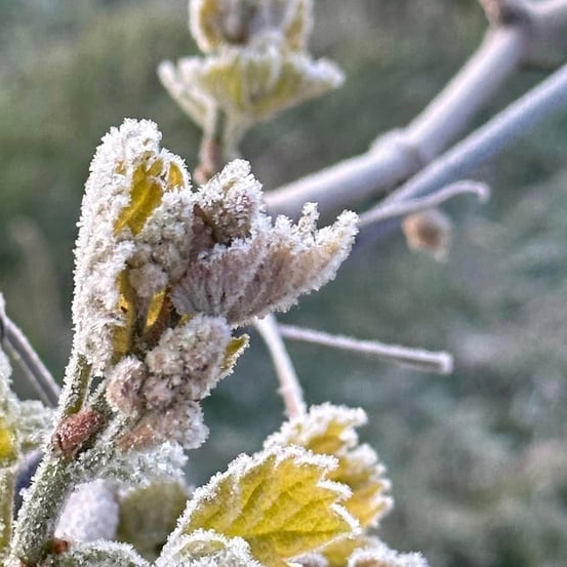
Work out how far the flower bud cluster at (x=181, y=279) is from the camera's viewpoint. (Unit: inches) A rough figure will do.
7 inches or so.

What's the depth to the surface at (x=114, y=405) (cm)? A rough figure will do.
I'd estimate 18 centimetres.

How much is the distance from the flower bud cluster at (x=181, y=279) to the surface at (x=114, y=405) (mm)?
15 millimetres

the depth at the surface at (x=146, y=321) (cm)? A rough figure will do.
The depth is 19 centimetres.

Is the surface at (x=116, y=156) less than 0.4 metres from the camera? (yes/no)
Yes.

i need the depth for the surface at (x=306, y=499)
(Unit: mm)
Close to 209 millimetres.

